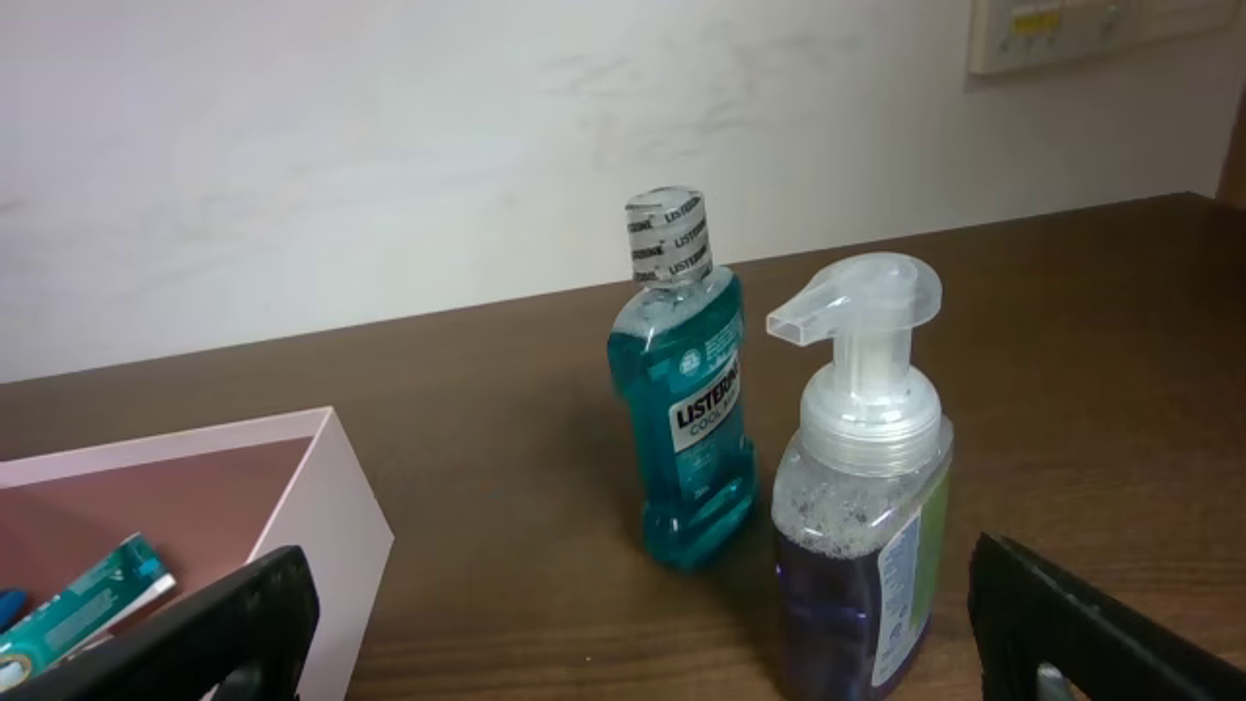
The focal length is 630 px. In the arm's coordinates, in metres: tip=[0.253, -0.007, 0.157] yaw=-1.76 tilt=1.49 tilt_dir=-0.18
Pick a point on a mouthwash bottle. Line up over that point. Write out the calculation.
Mouthwash bottle: at (686, 390)
Where the gripper would land: below the picture
Gap right in the picture ≈ 0.017 m
Gap up in the picture ≈ 0.154 m
Picture right, in the arm's axes = (cos(yaw), sin(yaw)) = (cos(-1.76), sin(-1.76)) = (-0.188, -0.982)
Picture up, in the arm's axes = (-sin(yaw), cos(yaw)) = (0.982, -0.188)
Move = gap right * picture right + gap up * picture up = 0.017 * (-0.188, -0.982) + 0.154 * (0.982, -0.188) = (0.148, -0.046) m
Goal = tip + move = (0.253, -0.007) + (0.148, -0.046) = (0.401, -0.053) m
Length of the move = sqrt(0.148^2 + (-0.046)^2) = 0.155 m
Lined up before moving (within 0.02 m)? 0.155 >= 0.02, so no
